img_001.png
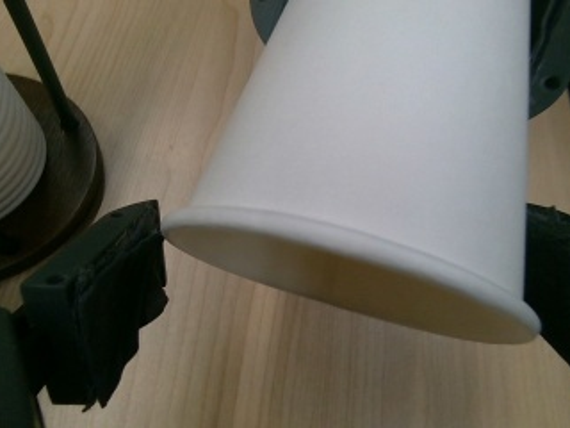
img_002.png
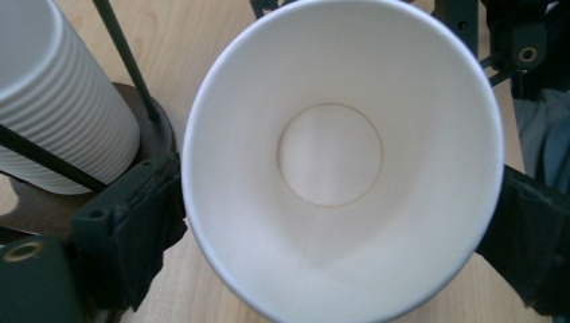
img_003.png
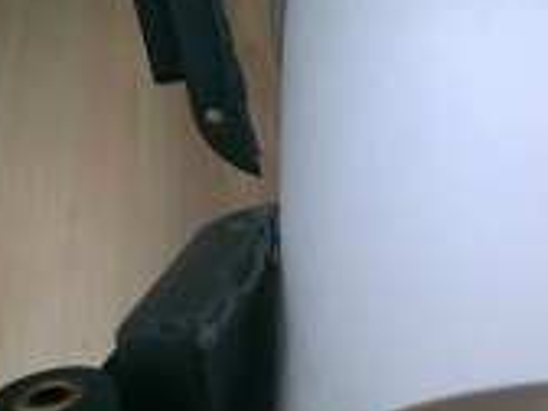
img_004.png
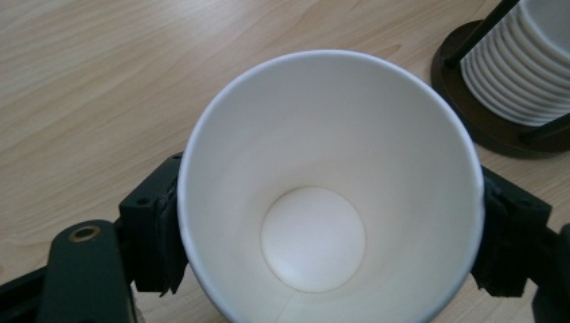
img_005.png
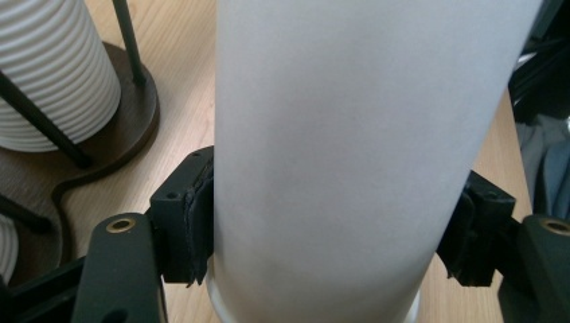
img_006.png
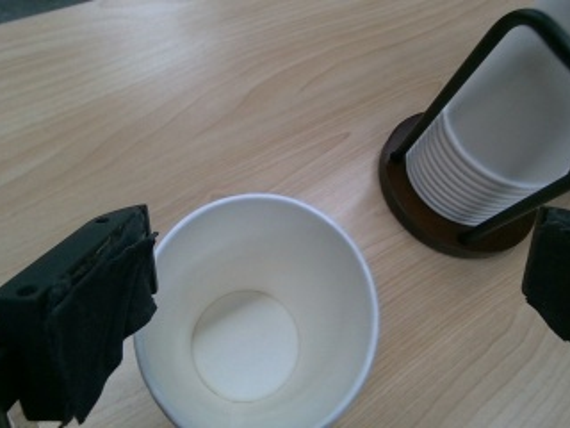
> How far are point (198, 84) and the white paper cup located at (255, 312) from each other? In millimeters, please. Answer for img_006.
160 mm.
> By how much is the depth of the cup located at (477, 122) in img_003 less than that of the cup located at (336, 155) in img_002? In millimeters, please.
38 mm.
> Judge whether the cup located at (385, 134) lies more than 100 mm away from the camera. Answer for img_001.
No.
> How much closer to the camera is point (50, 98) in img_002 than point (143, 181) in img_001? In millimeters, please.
71 mm.
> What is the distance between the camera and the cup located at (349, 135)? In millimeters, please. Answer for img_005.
49 mm.
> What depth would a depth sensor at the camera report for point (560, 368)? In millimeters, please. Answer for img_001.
188 mm.
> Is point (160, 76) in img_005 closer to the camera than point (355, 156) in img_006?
Yes.
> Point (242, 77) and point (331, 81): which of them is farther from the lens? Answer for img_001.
Point (242, 77).
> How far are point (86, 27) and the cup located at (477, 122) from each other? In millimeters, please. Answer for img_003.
286 mm.
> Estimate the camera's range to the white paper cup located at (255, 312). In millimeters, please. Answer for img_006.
204 mm.
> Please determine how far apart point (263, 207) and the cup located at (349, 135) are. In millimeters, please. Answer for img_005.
24 mm.
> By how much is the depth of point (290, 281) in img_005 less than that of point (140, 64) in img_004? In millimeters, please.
128 mm.
